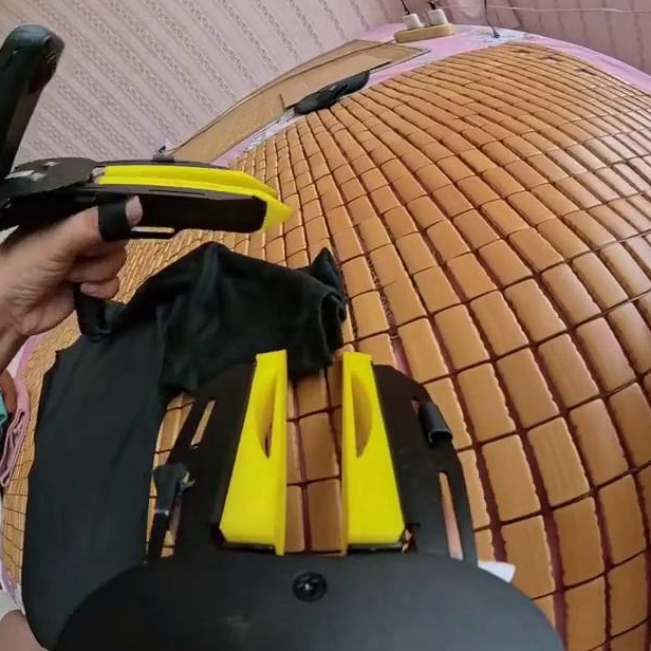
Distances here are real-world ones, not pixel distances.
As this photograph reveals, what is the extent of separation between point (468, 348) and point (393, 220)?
0.13m

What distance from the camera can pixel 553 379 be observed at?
0.400 feet

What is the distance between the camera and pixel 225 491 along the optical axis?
0.201 ft

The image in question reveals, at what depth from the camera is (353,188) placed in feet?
0.95

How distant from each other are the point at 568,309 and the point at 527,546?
0.12 m

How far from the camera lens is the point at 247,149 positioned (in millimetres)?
572

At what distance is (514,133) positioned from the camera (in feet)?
0.76

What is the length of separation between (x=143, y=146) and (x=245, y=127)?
110.2 cm

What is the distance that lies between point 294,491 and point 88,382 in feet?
1.32

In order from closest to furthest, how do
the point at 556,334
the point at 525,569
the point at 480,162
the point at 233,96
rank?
the point at 525,569, the point at 556,334, the point at 480,162, the point at 233,96

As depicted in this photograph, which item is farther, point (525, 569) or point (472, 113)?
point (472, 113)

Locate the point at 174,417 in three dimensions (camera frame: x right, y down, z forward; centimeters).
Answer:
(-13.4, 8.0, 23.3)

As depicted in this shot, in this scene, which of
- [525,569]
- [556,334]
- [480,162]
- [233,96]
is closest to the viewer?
[525,569]

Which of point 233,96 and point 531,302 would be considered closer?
point 531,302

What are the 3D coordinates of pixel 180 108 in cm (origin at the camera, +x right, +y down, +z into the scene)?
(-73.6, -116.5, 121.7)

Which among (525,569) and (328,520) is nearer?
(525,569)

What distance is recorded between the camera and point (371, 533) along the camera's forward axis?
5.4 cm

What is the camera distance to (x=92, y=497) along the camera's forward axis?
0.743ft

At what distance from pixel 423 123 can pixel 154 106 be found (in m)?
1.62

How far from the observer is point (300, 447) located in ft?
0.55

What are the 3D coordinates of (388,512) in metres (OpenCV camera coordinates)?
(0.015, 0.042, 0.059)

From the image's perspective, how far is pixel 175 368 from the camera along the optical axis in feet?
0.82

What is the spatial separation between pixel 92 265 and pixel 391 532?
0.21 m
